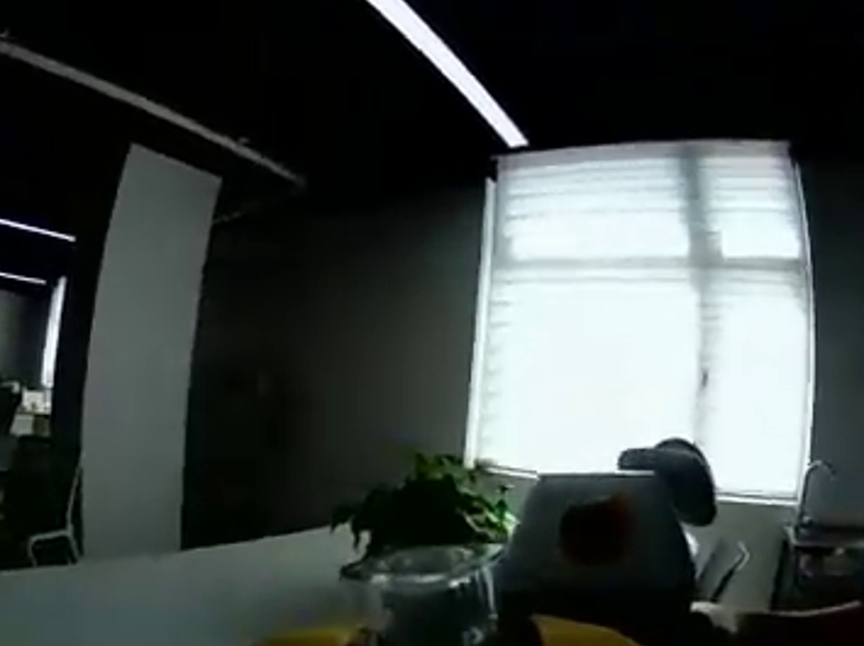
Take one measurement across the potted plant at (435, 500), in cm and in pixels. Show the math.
True span ≈ 40.6 cm
Endpoints: (341, 509), (504, 494)
Apparent span = √((504 − 341)² + (509 − 494)²) = 164 px
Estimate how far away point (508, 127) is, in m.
2.27
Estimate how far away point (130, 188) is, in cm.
247.2
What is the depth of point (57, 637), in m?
0.63
